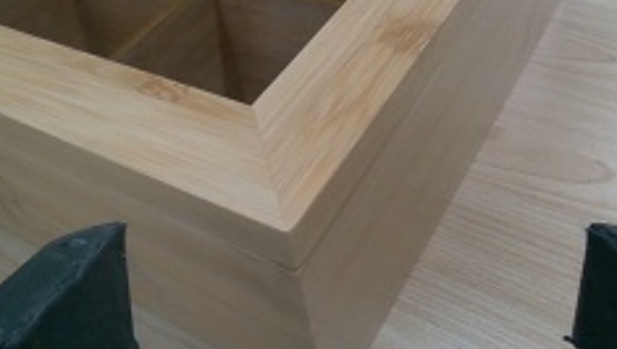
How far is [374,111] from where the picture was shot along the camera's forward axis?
117mm

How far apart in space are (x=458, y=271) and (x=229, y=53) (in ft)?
0.334

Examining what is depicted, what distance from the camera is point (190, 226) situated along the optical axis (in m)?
0.119

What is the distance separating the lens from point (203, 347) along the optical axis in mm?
175

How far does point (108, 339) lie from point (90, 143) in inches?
2.05

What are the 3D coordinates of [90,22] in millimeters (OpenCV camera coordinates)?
(-81, -56, 216)

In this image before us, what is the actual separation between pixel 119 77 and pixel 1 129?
0.034m

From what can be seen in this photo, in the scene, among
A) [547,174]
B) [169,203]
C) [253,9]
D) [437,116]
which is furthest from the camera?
[547,174]

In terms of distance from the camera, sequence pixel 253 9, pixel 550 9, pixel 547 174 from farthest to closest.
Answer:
pixel 550 9
pixel 547 174
pixel 253 9

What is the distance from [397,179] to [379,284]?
0.033 m

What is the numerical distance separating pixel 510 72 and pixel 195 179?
151 millimetres

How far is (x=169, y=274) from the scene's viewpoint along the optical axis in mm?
145

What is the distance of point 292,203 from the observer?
4.08 inches

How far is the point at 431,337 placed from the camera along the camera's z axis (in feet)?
0.552

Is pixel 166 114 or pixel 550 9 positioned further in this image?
pixel 550 9

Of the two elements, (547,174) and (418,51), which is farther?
(547,174)

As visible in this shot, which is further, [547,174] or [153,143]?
[547,174]

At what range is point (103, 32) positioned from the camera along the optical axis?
0.216m

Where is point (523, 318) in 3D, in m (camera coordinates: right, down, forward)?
(0.065, 0.043, 0.168)

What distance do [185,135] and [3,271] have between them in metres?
0.130

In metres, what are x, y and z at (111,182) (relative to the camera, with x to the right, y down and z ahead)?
(-0.044, 0.002, 0.126)

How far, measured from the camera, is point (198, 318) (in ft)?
0.529

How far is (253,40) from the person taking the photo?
18.1cm
